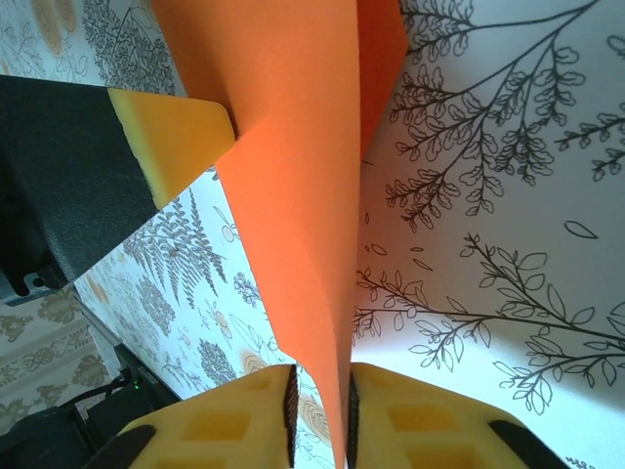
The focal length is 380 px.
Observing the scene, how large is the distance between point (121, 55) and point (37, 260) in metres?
0.110

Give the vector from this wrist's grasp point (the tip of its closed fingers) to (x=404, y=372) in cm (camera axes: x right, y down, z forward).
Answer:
(2.8, 0.9, 3.0)

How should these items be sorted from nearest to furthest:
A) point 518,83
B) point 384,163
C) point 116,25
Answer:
point 518,83, point 384,163, point 116,25

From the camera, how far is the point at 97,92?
100 mm

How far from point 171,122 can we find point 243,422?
0.279ft

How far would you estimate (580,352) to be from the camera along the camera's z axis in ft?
0.264

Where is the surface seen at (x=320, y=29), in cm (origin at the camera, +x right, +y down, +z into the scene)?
(0.1, -4.5, 8.3)

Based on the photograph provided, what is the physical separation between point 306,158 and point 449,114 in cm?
4.1

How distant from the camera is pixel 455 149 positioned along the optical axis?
0.272 ft

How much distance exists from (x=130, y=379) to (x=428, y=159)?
474 mm

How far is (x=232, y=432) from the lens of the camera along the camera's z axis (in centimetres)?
6.9

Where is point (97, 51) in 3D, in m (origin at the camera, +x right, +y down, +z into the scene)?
(-0.112, -0.094, 0.193)

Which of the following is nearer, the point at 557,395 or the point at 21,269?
the point at 557,395

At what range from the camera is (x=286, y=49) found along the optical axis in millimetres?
96

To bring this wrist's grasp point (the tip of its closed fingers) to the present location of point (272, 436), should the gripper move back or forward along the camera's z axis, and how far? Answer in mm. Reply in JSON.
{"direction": "back", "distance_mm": 33}

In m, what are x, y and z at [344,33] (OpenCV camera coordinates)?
(0.006, -0.042, 0.079)

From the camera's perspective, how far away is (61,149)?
0.333 ft

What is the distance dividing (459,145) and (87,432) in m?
0.437

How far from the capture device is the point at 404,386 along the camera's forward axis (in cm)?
7.5

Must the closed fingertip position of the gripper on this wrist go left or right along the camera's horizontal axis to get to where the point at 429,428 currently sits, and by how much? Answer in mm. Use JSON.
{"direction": "right", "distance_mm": 20}

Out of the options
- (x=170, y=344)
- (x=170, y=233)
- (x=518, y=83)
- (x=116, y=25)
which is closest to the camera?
(x=518, y=83)

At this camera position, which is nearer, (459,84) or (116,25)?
(459,84)

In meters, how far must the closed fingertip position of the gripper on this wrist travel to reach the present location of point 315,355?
0.061

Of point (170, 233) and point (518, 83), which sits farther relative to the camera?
point (170, 233)

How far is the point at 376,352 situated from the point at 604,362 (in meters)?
0.066

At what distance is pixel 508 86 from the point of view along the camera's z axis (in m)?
0.071

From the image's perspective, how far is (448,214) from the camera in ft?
0.295
